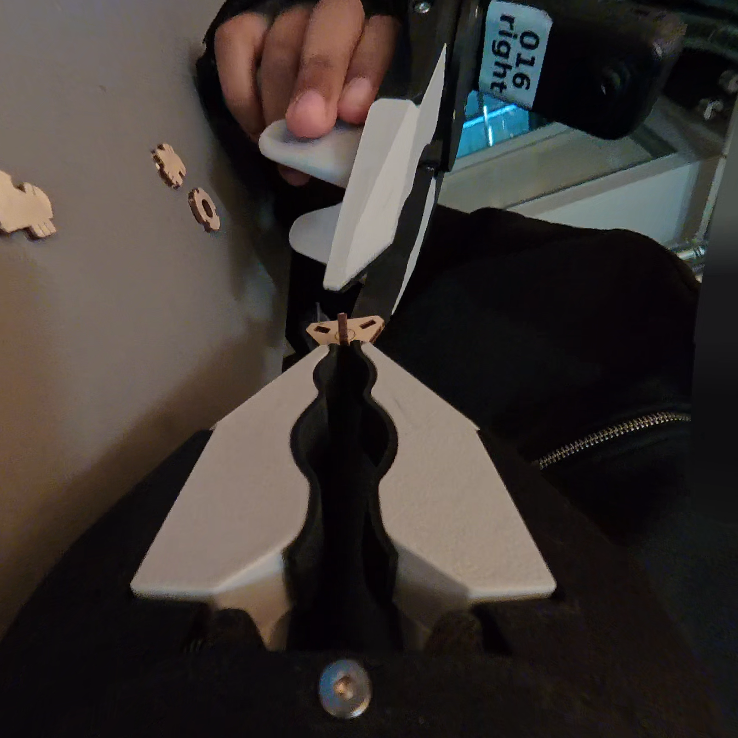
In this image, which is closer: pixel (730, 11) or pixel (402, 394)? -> Pixel (402, 394)
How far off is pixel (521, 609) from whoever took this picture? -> About 62 millimeters
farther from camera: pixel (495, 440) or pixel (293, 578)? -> Pixel (495, 440)
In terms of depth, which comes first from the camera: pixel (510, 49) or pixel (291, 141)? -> Pixel (291, 141)
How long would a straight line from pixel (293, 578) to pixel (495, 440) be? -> About 49 millimeters
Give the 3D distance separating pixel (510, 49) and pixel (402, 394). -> About 188 millimeters
